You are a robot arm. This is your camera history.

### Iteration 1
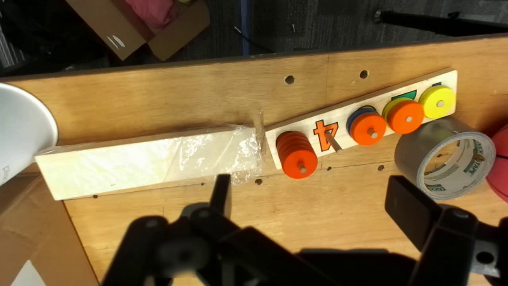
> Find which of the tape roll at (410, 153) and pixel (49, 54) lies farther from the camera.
pixel (49, 54)
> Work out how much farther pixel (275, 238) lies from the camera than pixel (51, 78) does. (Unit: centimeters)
13.6
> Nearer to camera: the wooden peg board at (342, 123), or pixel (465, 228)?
pixel (465, 228)
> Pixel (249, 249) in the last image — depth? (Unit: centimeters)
8.8
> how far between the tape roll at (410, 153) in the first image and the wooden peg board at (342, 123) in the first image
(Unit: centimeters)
9.3

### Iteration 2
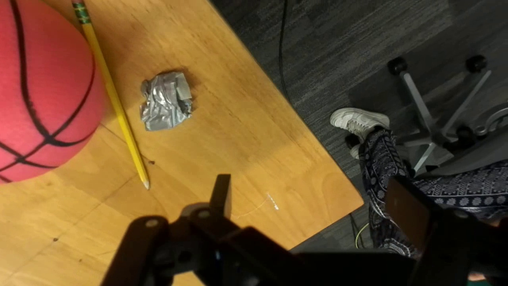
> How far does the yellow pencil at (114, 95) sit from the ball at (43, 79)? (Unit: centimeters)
8.8
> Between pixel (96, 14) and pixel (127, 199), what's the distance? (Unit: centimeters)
18.5

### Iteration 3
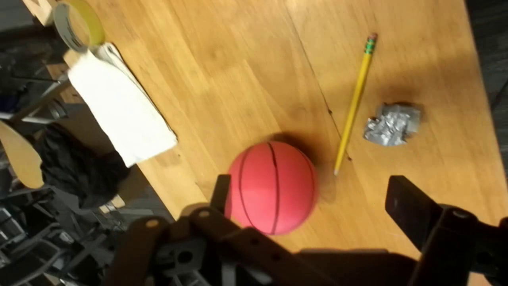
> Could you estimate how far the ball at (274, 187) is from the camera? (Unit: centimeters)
32.3
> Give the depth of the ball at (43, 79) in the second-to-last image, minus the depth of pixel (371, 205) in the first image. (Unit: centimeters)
-24.6
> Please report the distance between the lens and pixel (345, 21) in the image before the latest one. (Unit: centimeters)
113.3
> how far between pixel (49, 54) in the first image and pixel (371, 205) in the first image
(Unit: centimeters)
83.0
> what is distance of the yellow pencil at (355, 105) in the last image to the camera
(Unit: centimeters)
32.0
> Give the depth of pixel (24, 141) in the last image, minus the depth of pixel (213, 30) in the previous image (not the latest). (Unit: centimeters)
90.2
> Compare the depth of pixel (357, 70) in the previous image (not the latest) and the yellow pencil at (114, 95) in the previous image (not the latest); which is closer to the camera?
yellow pencil at (114, 95) in the previous image (not the latest)
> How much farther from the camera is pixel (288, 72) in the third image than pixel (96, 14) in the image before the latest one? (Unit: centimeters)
12.8
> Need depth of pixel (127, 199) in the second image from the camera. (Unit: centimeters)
31.3
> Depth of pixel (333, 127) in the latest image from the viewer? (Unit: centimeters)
35.5
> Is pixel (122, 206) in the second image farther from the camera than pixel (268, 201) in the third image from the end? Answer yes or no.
no
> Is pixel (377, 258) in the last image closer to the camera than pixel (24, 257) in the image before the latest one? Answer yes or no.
yes
